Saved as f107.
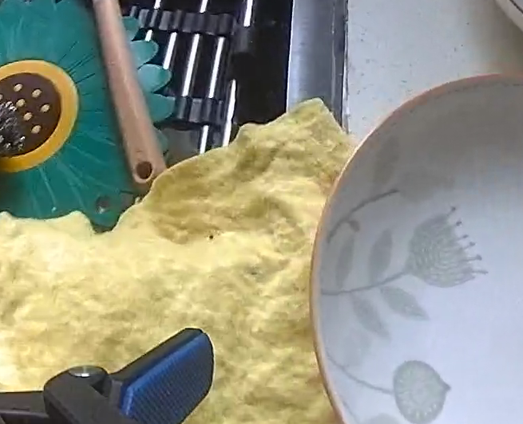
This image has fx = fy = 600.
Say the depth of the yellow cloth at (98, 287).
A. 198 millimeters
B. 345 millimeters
A

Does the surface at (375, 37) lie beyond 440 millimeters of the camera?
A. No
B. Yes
A

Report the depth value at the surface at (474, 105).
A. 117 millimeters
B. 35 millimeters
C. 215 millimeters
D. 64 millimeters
C

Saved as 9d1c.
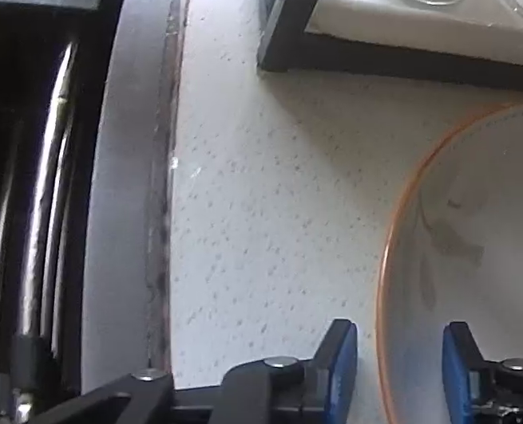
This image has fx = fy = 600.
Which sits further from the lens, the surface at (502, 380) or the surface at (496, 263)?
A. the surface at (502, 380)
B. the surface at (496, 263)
B

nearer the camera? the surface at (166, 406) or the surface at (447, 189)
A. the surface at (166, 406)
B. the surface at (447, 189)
A

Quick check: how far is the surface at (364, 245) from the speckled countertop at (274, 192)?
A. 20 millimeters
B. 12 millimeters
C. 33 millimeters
C

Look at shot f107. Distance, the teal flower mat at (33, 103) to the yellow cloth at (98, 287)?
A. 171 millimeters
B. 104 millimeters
A

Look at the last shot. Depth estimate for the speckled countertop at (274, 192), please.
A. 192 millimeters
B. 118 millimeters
A

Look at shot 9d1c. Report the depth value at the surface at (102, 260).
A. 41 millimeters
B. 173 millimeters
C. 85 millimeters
B

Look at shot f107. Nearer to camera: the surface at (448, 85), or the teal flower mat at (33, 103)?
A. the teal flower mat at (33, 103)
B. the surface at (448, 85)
B

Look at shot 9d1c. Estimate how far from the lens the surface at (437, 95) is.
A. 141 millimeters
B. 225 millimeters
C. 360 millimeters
B

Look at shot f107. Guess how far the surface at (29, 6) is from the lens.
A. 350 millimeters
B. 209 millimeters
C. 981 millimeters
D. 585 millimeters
A

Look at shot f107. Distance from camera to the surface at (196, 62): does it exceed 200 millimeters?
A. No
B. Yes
B

